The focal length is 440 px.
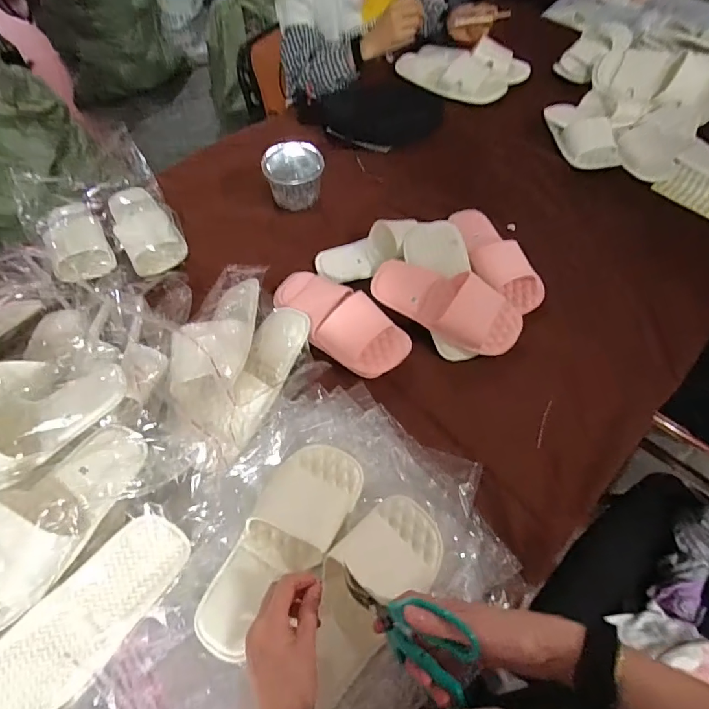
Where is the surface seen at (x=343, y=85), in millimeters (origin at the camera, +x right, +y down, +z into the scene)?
(-25, -621, 1027)

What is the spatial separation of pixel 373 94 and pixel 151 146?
70.21 inches

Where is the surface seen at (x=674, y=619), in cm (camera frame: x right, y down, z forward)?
(54.6, 45.1, 75.7)

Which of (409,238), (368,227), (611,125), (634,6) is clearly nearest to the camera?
(409,238)

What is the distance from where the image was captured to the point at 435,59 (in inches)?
42.85

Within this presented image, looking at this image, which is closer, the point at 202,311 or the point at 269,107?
the point at 202,311

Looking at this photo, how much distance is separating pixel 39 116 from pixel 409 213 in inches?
42.85

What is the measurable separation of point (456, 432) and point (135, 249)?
62.3 cm

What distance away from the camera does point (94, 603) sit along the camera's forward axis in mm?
456

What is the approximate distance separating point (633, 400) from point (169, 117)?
250.4 cm

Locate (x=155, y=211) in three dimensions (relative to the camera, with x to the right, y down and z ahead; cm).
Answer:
(-37.2, -26.6, 82.9)

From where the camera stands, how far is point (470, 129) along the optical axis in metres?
0.99

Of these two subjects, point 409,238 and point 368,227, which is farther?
point 368,227

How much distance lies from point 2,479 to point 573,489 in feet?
2.19

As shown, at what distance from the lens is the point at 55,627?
44.0cm

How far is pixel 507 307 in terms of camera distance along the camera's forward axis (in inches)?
27.42

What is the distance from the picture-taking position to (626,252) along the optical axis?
782 mm

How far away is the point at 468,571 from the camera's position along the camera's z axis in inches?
20.36

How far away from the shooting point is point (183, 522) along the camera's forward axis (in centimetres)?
51.4

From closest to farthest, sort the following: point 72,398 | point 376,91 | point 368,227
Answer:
point 72,398, point 368,227, point 376,91

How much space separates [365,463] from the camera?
0.58 meters

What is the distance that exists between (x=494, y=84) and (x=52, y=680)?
1291 mm

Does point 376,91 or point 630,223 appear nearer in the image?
point 630,223
